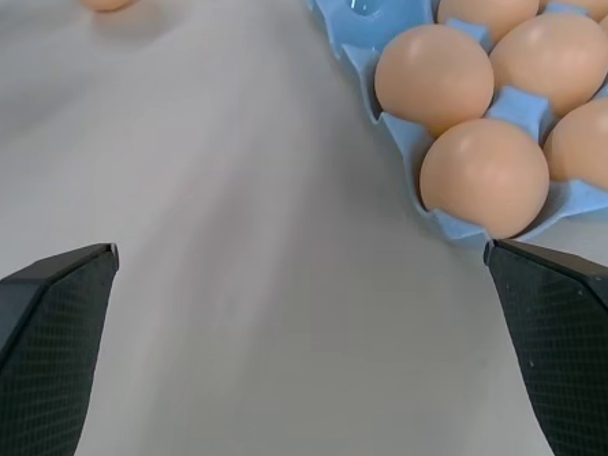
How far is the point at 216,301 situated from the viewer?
191mm

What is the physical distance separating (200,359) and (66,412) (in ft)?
0.338

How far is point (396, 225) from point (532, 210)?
0.053 meters

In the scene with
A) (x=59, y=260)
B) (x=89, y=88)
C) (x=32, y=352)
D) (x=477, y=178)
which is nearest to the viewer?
(x=32, y=352)

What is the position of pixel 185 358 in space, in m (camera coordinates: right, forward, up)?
(-0.039, 0.177, -0.043)

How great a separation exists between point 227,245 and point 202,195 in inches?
1.09

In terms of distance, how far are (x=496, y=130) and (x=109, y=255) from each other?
128 millimetres

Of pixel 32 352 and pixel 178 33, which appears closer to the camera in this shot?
pixel 32 352

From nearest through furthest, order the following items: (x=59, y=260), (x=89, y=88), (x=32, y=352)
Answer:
(x=32, y=352)
(x=59, y=260)
(x=89, y=88)

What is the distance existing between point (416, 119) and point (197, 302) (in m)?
0.103

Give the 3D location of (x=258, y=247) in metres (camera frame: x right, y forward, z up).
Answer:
(-0.017, 0.205, -0.007)

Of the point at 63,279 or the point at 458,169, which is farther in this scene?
the point at 458,169

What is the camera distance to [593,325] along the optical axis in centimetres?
7.2

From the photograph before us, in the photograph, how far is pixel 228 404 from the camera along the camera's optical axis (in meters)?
0.166

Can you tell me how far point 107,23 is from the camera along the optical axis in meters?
0.304

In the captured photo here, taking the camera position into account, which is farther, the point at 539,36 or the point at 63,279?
the point at 539,36

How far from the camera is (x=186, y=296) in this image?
0.192 metres

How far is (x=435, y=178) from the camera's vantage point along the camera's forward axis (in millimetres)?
179

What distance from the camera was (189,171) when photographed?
0.230m

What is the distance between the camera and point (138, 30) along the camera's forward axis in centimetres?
29.9

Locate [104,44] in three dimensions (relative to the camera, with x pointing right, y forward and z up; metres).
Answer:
(-0.111, 0.291, 0.102)

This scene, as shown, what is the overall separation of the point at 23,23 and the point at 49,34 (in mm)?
24

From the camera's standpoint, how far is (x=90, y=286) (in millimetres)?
90
